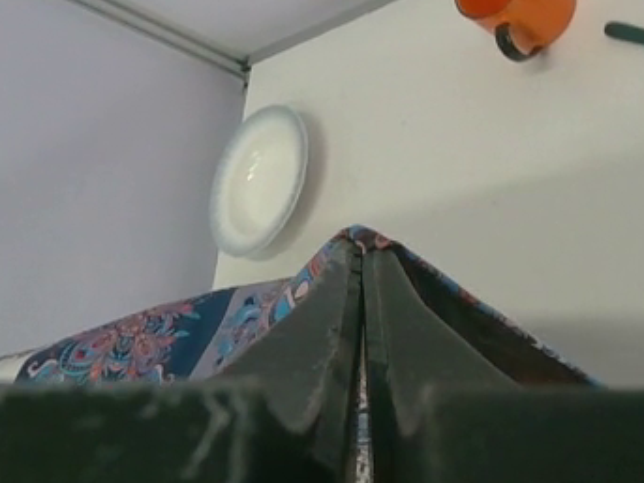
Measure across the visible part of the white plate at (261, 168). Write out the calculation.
True size ~ 20.4 cm
Edges: (234, 254), (282, 107)
Size in the image = sqrt((282 - 234)**2 + (254 - 107)**2) = 155 px
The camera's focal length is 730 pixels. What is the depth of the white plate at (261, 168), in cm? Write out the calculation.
Depth = focal length * true size / size in the image = 730 * 20.4 / 155 = 96.1 cm
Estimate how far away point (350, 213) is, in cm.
86.6
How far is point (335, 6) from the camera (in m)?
1.014
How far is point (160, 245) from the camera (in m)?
1.070
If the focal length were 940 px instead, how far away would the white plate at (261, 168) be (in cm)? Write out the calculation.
Depth = focal length * true size / size in the image = 940 * 20.4 / 155 = 123.7 cm
